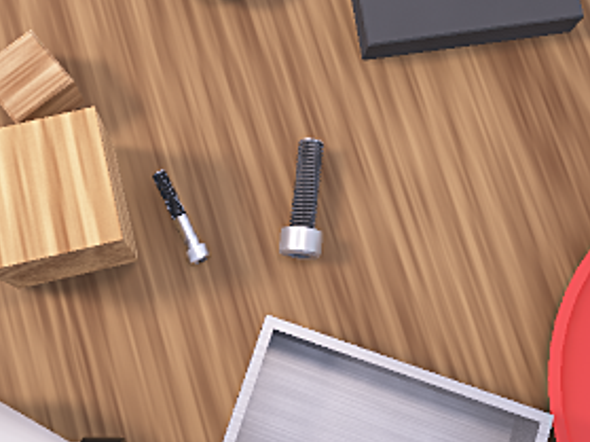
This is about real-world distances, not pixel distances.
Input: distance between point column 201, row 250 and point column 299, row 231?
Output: 0.036 m
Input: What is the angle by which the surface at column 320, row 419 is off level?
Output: 0 deg
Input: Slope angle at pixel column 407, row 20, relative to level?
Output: 0 deg
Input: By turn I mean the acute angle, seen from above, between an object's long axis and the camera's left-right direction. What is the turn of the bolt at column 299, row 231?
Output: 84 deg
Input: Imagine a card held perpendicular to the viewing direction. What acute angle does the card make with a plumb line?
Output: 78 deg
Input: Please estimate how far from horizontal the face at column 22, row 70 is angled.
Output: 0 deg
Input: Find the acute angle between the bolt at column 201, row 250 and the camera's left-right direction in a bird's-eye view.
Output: 63 deg
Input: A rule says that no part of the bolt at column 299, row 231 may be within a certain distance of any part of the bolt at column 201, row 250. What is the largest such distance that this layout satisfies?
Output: 0.025 m
